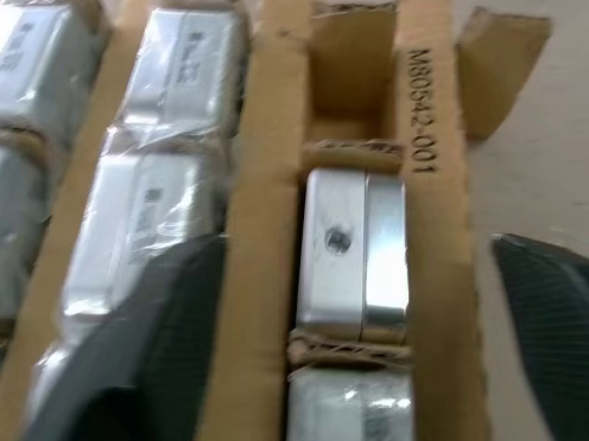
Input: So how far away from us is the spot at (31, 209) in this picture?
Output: 12 cm
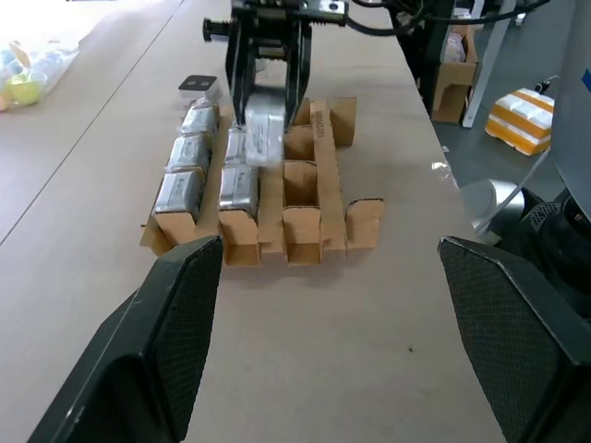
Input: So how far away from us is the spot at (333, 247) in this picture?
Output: 28 cm
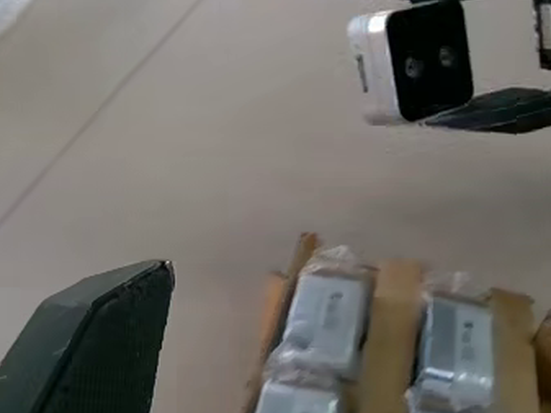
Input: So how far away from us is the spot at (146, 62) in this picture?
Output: 43 cm
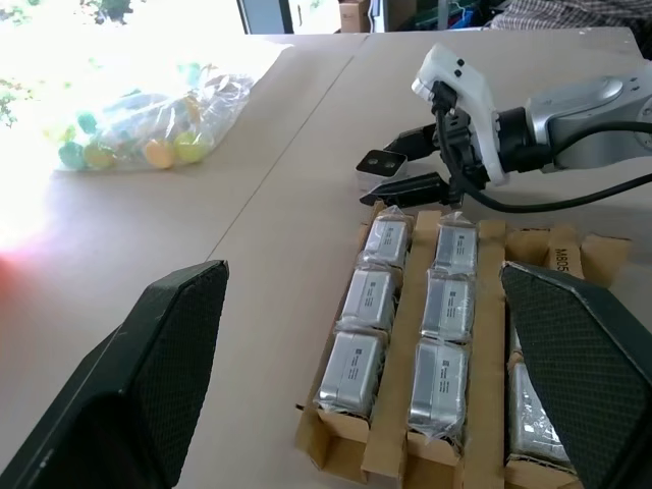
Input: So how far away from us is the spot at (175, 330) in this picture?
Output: 7 cm
